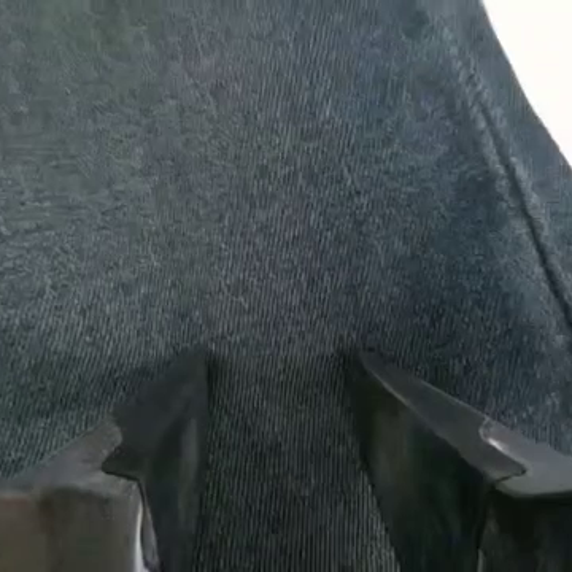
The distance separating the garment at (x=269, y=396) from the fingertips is 0.007 metres.
